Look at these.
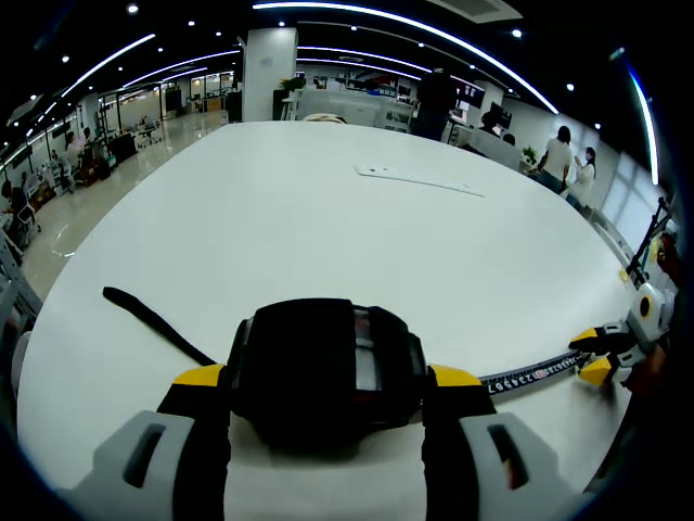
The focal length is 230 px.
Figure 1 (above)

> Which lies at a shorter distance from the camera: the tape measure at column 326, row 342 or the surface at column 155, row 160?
Checking the tape measure at column 326, row 342 against the surface at column 155, row 160, the one with less depth is the tape measure at column 326, row 342.
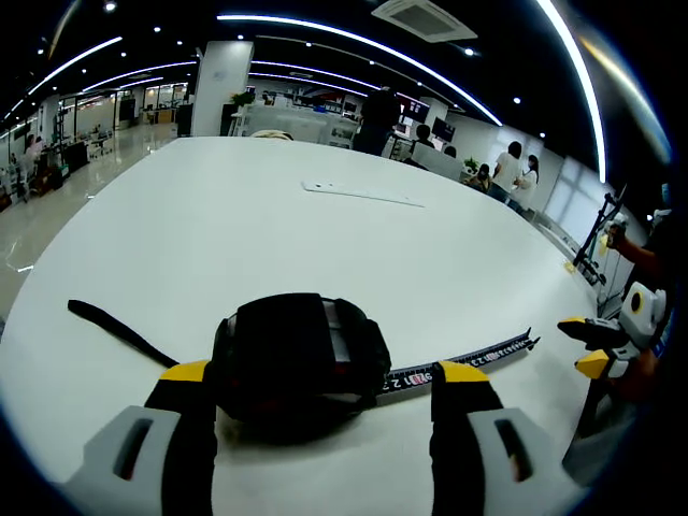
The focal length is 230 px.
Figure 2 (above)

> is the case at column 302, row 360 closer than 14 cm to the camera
Yes.
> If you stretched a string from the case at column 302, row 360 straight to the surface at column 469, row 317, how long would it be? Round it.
The surface at column 469, row 317 lies at a distance from the case at column 302, row 360 of about 24 cm.
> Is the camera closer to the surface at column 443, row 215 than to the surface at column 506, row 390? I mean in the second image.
No.
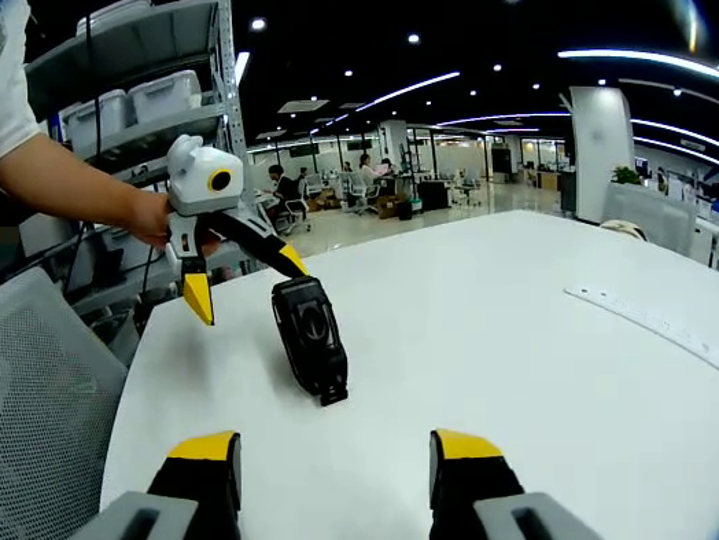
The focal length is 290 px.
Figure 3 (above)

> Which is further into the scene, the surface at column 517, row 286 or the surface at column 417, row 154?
Of the surface at column 517, row 286 and the surface at column 417, row 154, the camera is farther from the surface at column 417, row 154.
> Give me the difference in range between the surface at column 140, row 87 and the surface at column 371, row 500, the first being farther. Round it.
Taking the surface at column 371, row 500 as the reference, the surface at column 140, row 87 is farther away by 62 cm.
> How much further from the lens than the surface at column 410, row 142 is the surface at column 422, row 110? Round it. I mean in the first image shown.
Along the optical axis, the surface at column 422, row 110 is offset behind the surface at column 410, row 142 by 150 cm.
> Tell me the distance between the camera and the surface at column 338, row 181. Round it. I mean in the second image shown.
The estimated depth of the surface at column 338, row 181 from the camera is 50 cm.
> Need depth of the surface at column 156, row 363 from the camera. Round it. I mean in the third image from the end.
As far as I can tell, the surface at column 156, row 363 is 12 cm from the camera.
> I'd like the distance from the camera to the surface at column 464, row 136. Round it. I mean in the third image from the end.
Measured from the camera, the surface at column 464, row 136 is 313 cm away.
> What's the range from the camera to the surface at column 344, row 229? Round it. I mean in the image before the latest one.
The photo places the surface at column 344, row 229 at a depth of 32 cm.
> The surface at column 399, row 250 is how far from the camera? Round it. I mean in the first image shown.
The camera is separated from the surface at column 399, row 250 by 24 cm.
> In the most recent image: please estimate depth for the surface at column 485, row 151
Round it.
Measured from the camera, the surface at column 485, row 151 is 572 cm away.
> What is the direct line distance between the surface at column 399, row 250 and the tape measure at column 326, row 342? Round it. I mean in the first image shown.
The vector from the surface at column 399, row 250 to the tape measure at column 326, row 342 has a length of 19 cm.
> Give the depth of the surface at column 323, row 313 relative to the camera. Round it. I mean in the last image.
Relative to the camera, the surface at column 323, row 313 sits at a depth of 23 cm.
